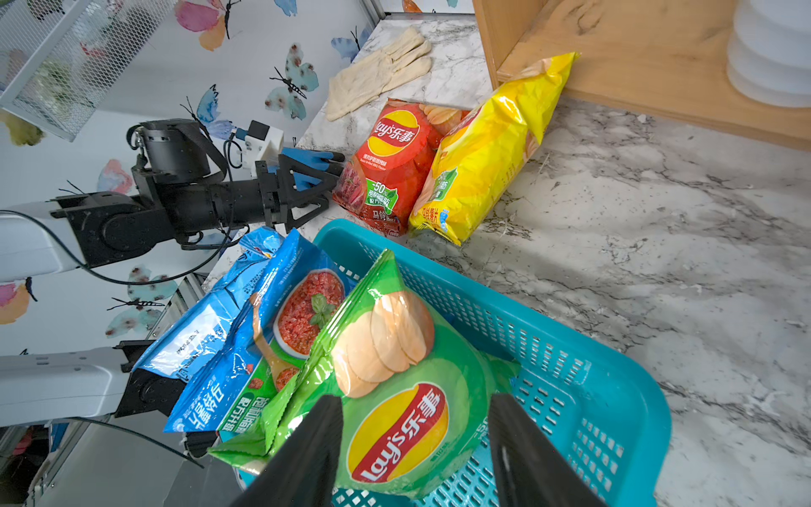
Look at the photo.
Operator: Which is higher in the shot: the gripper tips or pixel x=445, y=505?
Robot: The gripper tips.
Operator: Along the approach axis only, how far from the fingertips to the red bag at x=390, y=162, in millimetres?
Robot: 332 millimetres.
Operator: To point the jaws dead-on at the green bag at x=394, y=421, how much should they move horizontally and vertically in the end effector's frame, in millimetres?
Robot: Left 9 millimetres, down 73 millimetres.
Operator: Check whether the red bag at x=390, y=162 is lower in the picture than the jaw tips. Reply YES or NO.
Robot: NO.
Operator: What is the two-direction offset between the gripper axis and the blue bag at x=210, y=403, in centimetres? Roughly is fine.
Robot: Left 14 centimetres, down 9 centimetres.
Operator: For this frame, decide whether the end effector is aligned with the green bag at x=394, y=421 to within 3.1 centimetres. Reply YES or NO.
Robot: NO.
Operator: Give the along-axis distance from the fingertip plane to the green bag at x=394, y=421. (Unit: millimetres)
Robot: 47 millimetres.
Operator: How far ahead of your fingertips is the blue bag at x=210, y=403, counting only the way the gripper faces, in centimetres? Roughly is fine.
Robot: 7 centimetres.
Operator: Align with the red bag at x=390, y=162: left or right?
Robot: Left.
